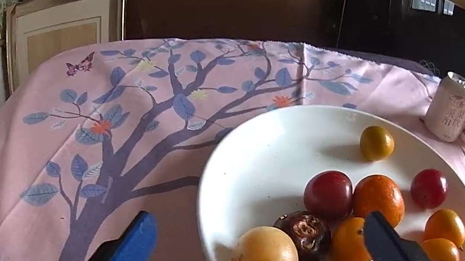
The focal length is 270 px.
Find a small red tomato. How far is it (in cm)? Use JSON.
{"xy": [329, 191], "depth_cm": 18.8}
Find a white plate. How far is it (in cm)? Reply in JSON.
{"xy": [257, 174], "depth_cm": 23.0}
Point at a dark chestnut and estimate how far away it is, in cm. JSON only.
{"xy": [310, 232], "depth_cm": 17.0}
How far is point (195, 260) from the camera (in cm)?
17.4
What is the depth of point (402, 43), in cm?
99.5
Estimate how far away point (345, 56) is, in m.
0.498
